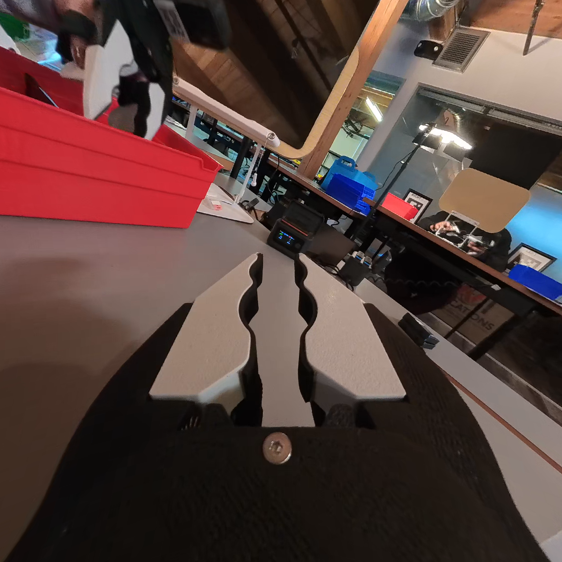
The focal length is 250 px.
Of point x=140, y=185 and point x=401, y=236, nearest the camera position is point x=140, y=185.
Seen from the camera, point x=286, y=323 lies at a depth of 11.2 inches.
The distance of point x=440, y=33 from point x=401, y=236 is about 128.4 inches.
The picture puts point x=186, y=398 at a depth of 2.5 inches.
Point x=440, y=33 lies at roughly 115.7 inches from the camera.
Relative to the camera, point x=259, y=501 sits at a depth of 1.7 inches.
Relative to the camera, point x=545, y=309 sits at a depth of 49.2 inches.
